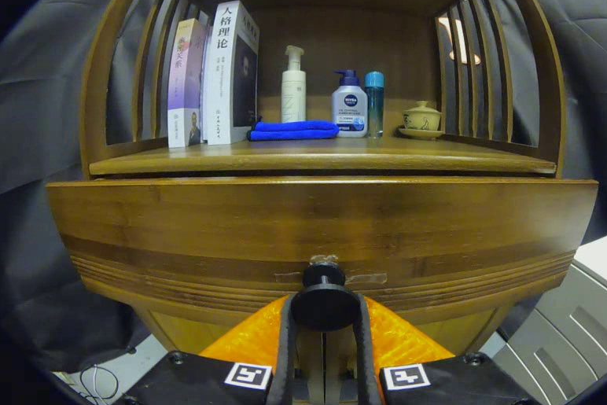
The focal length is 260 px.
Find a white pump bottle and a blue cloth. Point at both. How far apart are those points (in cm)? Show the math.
White pump bottle: at (292, 78), depth ~ 40.3 cm
Blue cloth: at (310, 125), depth ~ 38.3 cm
Gap across the image ~ 11.8 cm
Depth gap = 40.3 - 38.3 = 2.0 cm
Total distance = sqrt(gap across the image**2 + depth gap**2) = sqrt(11.8**2 + 2.0**2) = 12.0 cm
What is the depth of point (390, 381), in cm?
6.1
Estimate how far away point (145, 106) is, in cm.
29.2
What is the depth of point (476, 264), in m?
0.174
